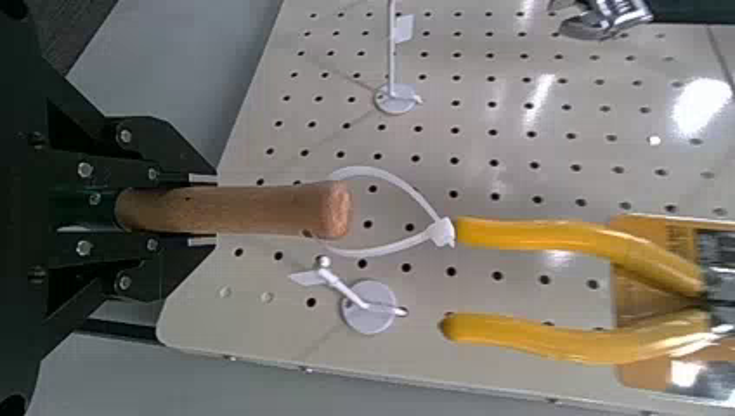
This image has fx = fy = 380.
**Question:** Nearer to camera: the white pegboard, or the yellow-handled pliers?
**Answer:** yellow-handled pliers

